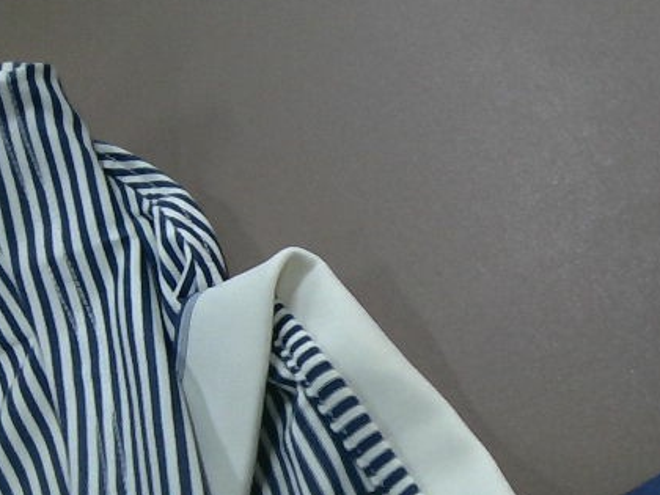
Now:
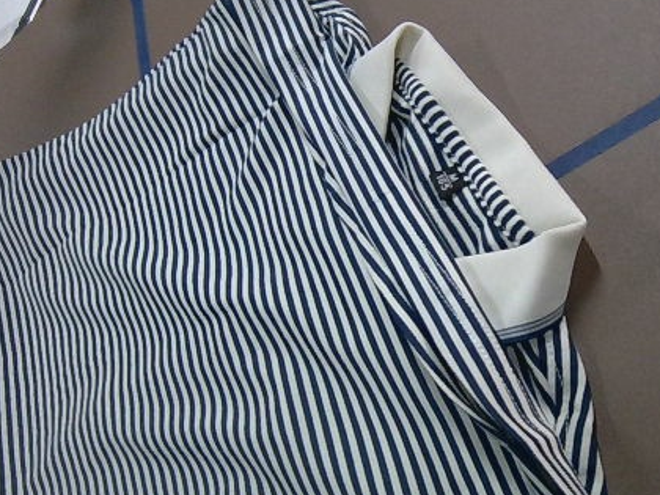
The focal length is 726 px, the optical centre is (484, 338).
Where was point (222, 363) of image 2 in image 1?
out of view
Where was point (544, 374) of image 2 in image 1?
out of view
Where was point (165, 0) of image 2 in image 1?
out of view
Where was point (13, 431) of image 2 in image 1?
out of view
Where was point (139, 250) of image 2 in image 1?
out of view
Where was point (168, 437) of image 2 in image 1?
out of view
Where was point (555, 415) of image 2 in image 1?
out of view
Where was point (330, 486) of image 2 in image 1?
out of view
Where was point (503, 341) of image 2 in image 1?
out of view
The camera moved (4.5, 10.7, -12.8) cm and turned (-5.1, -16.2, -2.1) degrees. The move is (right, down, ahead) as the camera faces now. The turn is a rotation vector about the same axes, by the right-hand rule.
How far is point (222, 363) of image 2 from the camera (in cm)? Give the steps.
In image 1: out of view, so can't triangulate
Depth ~ 35.9 cm
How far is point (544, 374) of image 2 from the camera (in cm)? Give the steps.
In image 1: out of view, so can't triangulate
Depth ~ 28.5 cm
